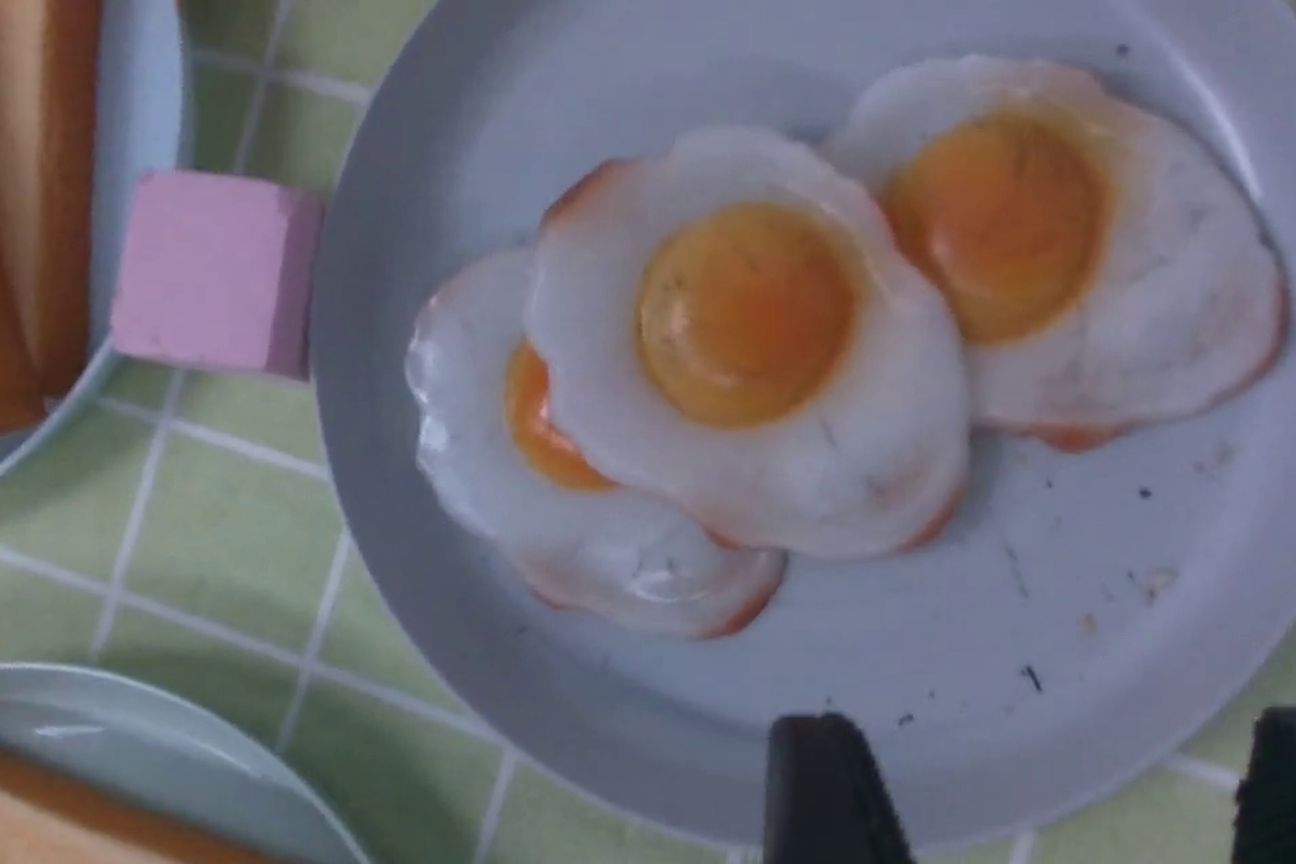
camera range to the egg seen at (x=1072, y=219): 22 centimetres
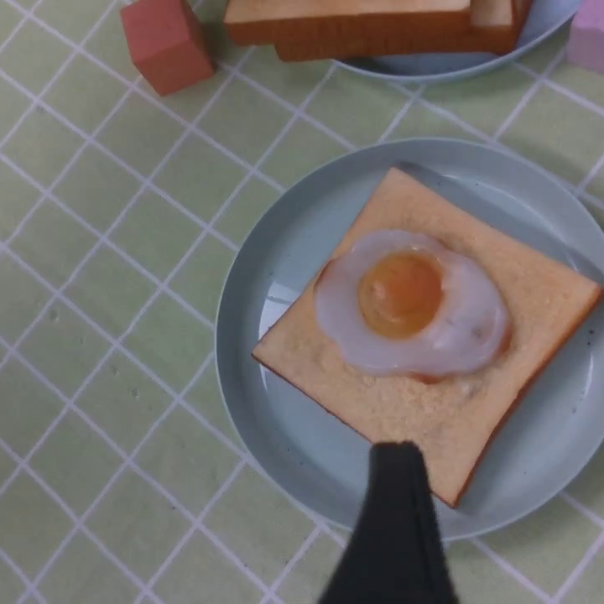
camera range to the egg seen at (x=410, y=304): 34 centimetres
